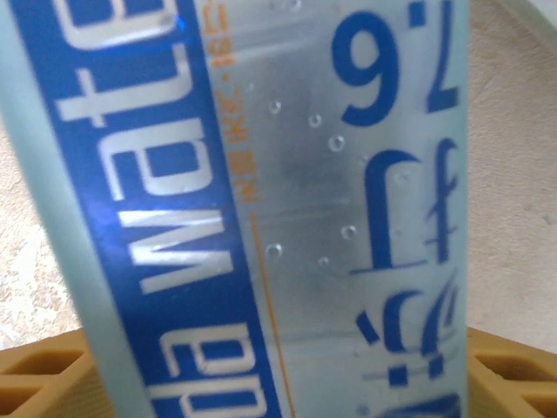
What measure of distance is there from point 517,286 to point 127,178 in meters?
0.101

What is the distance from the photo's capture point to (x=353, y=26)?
0.153ft

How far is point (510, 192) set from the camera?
0.289ft

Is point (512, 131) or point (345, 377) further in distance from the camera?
point (512, 131)

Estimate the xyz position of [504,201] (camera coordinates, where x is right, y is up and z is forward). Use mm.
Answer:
(60, 1, 89)

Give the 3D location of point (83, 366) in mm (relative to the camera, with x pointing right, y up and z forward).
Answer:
(-37, -30, 65)

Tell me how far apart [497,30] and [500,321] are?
0.250 feet

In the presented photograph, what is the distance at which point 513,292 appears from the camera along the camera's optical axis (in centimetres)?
9.3

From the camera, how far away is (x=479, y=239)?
91 millimetres

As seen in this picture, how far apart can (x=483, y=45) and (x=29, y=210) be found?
0.411ft

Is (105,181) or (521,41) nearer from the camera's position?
(105,181)

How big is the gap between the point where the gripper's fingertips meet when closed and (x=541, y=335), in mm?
75

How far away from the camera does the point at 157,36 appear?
47mm

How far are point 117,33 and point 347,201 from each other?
41 mm

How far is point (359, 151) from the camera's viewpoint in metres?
0.051

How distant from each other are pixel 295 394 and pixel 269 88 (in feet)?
0.169

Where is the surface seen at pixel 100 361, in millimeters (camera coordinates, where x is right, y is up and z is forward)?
(-31, -27, 59)

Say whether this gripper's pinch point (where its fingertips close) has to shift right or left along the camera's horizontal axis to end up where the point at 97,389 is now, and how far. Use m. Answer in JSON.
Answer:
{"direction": "left", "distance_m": 0.035}

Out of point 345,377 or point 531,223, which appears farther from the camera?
point 531,223

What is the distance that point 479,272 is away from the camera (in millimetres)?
92

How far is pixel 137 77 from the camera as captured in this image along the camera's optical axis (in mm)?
49

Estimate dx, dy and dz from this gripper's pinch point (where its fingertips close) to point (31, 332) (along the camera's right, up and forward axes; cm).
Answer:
(-7.7, -0.5, 1.2)

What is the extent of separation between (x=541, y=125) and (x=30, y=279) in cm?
14.6

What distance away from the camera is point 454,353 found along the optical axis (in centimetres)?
5.8
